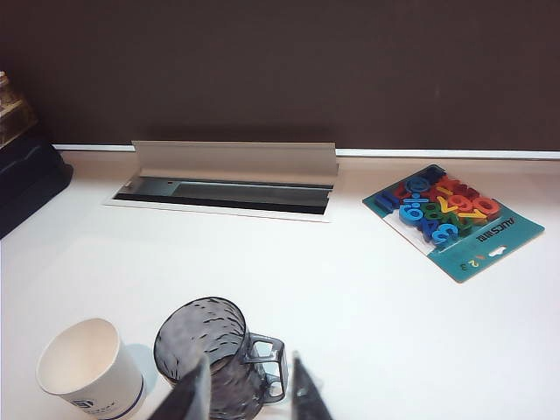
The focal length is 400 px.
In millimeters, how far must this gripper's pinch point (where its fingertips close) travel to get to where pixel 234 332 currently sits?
300

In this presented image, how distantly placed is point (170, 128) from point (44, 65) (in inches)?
9.23

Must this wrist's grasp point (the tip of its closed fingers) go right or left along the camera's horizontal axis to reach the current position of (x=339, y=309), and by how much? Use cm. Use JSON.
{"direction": "right", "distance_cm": 6.8}

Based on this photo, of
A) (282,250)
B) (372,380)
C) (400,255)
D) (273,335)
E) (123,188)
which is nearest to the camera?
(372,380)

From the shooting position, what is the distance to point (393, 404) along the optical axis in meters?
0.350

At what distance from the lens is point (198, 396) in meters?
0.084

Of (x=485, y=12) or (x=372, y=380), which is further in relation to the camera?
(x=485, y=12)

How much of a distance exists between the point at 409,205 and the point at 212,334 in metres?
0.298

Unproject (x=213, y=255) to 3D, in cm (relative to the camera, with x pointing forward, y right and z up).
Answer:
(53.4, -9.7, -6.2)

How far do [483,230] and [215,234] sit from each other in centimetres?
34.7

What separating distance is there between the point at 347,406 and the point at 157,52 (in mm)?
539

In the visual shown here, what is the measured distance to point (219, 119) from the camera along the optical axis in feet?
2.158

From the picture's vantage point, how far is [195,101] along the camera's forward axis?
64.7 centimetres

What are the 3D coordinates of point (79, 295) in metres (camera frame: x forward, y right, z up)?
(0.523, -0.269, -0.113)

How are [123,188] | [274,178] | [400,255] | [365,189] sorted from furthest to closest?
1. [123,188]
2. [274,178]
3. [365,189]
4. [400,255]

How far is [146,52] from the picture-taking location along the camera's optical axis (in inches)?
23.94

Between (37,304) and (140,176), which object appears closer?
(37,304)

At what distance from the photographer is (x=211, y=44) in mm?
568

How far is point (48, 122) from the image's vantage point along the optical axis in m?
0.783

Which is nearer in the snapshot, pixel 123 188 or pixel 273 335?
pixel 273 335

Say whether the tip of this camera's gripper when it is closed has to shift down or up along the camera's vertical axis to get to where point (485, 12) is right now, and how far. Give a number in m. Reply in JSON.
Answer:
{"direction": "up", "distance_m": 0.256}

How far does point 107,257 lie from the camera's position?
1.862ft

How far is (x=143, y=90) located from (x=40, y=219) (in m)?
0.277

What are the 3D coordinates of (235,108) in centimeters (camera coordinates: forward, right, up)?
(63.3, -7.8, 16.0)

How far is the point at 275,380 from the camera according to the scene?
375 mm

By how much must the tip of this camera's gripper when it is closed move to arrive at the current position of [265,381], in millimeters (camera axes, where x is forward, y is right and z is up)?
(273, -9, -122)

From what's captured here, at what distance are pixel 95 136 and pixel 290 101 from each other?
414mm
